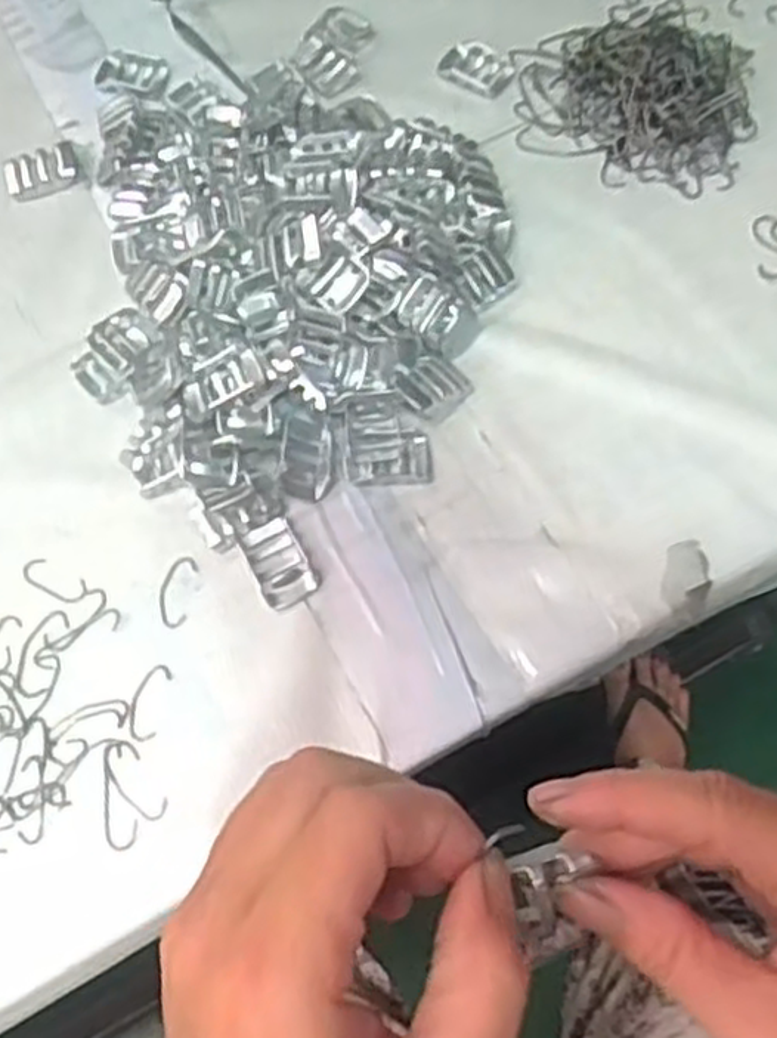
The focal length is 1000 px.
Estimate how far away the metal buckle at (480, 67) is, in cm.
54.3
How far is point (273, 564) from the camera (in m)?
0.435
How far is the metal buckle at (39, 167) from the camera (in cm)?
52.8
